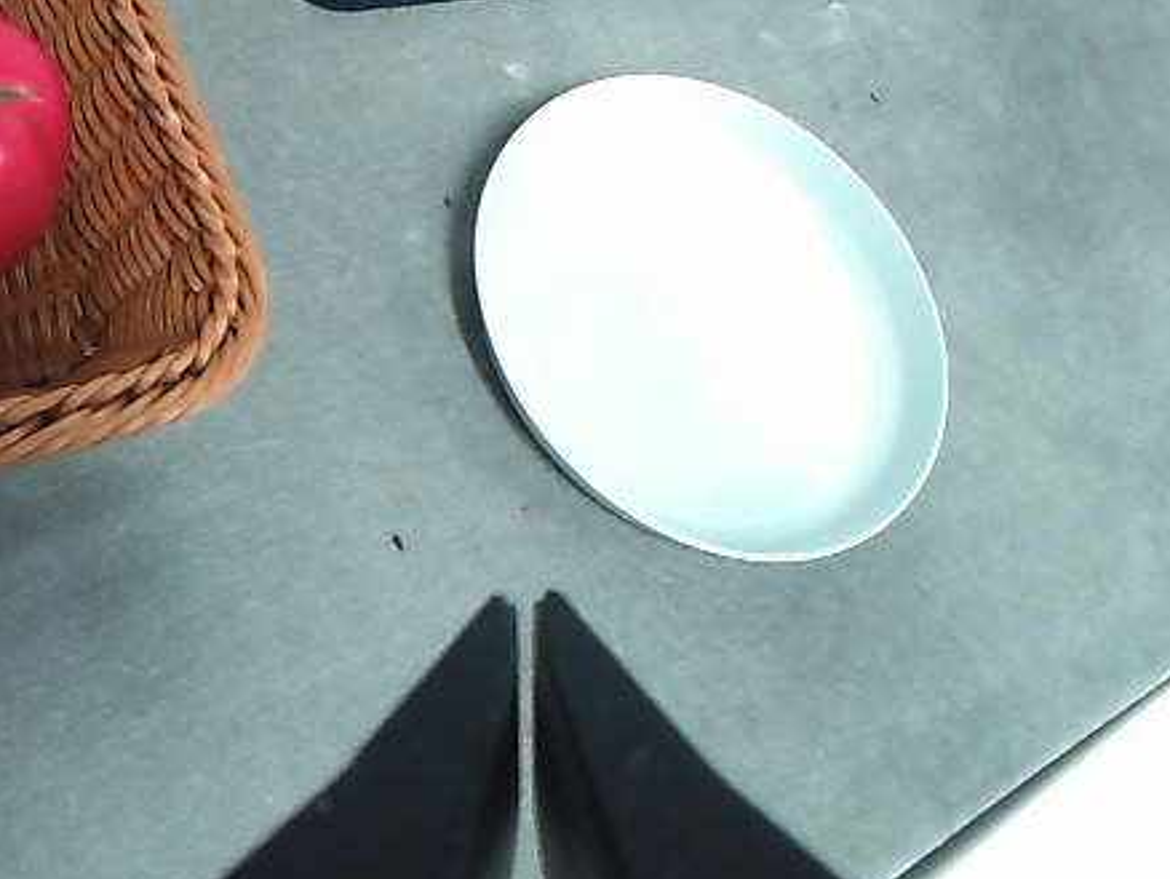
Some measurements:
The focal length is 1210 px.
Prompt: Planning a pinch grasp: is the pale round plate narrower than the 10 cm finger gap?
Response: no

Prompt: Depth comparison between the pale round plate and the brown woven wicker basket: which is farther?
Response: the pale round plate

